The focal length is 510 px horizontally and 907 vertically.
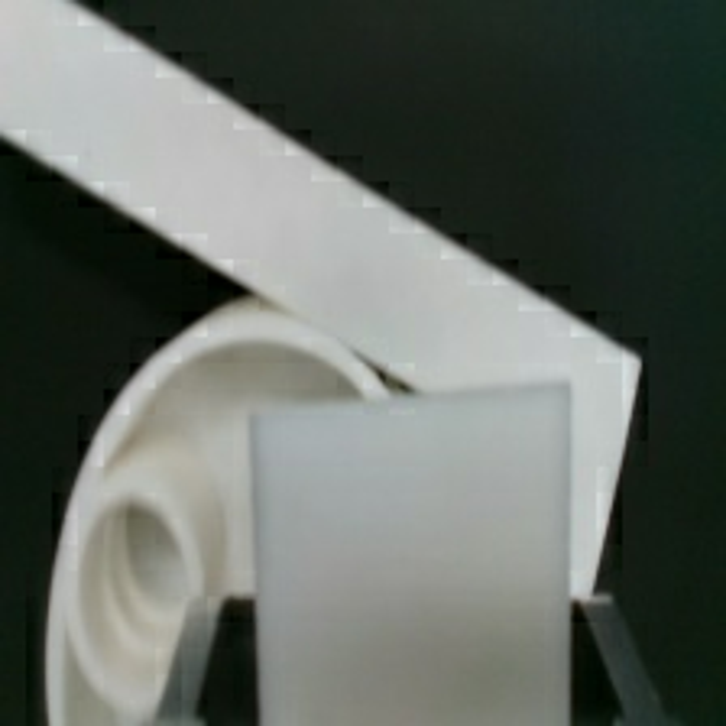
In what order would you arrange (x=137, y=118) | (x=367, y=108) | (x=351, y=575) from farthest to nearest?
1. (x=367, y=108)
2. (x=137, y=118)
3. (x=351, y=575)

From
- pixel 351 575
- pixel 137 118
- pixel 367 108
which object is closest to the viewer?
pixel 351 575

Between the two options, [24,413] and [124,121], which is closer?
[124,121]

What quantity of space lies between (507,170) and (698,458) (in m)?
0.07

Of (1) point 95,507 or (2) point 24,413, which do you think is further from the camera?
(2) point 24,413

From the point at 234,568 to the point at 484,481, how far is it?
98mm

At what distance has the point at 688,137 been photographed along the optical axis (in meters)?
0.14

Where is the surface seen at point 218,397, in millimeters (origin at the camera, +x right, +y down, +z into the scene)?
(-40, 6, 138)

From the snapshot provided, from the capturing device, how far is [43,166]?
5.68 inches

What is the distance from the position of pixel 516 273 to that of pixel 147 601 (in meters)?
0.11

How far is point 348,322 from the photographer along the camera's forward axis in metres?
0.12

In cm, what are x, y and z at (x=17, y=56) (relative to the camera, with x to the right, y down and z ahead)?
(-7.7, -3.7, 11.3)

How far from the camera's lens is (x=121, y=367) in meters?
0.15

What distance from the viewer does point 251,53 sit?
14.0 cm

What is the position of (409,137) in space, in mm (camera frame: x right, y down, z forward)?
(12, -34, 142)

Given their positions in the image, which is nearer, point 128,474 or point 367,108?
point 128,474

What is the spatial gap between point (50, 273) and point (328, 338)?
8.7cm

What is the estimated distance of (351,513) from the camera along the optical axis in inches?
2.58

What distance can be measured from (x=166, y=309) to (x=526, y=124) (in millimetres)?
105

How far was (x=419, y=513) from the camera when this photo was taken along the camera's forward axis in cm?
6.5

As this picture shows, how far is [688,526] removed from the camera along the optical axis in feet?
0.49

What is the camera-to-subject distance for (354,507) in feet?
0.21

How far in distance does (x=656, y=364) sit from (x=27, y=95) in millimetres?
165
